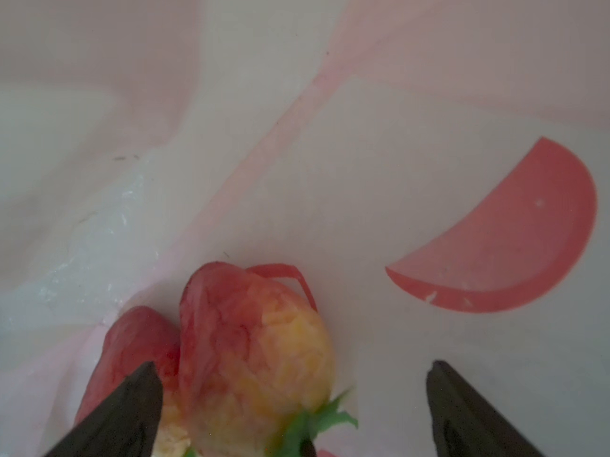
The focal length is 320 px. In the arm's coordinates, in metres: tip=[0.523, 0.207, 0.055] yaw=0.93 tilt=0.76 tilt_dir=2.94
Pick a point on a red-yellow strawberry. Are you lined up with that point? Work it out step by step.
Red-yellow strawberry: at (251, 354)
Where the gripper would land if it went straight down: (289, 379)
Error right in the picture ≈ -0.010 m
Error up in the picture ≈ 0.006 m
Picture right, in the arm's axes = (cos(yaw), sin(yaw)) = (cos(0.93), sin(0.93)) = (0.598, 0.802)
Picture up, in the arm's axes = (-sin(yaw), cos(yaw)) = (-0.802, 0.598)
Move = error right * picture right + error up * picture up = -0.010 * (0.598, 0.802) + 0.006 * (-0.802, 0.598) = (-0.011, -0.004) m
Goal = tip + move = (0.523, 0.207) + (-0.011, -0.004) = (0.512, 0.203) m
Distance to move = sqrt((-0.011)^2 + (-0.004)^2) = 0.012 m
Lined up (within 0.02 m)? 0.012 < 0.02, so yes
